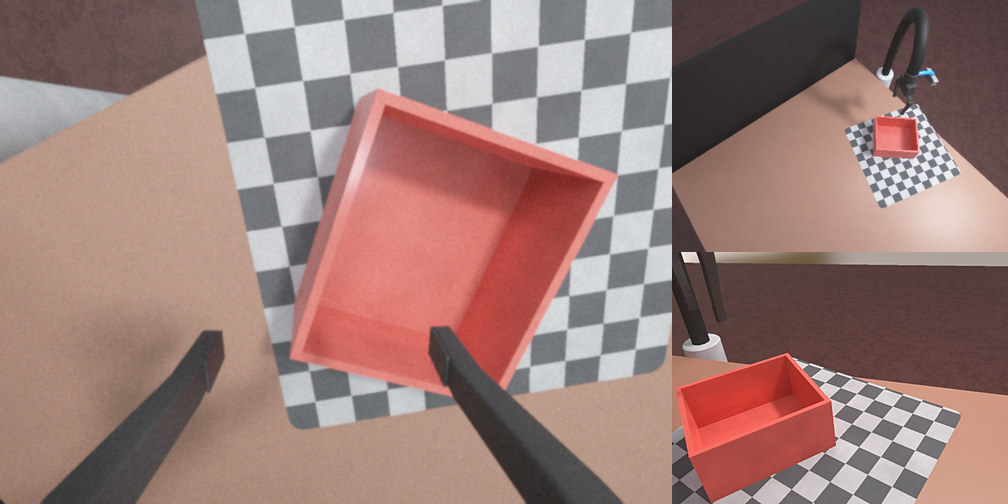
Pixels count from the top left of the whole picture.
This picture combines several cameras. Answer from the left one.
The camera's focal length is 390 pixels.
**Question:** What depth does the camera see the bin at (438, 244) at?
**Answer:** 13.6 in from the camera.

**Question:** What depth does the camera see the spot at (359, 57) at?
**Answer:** 11.6 in from the camera.

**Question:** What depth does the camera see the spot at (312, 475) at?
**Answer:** 16.7 in from the camera.

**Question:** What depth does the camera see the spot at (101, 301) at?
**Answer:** 13.5 in from the camera.

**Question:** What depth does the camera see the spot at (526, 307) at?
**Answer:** 11.3 in from the camera.

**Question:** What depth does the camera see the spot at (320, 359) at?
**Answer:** 10.9 in from the camera.

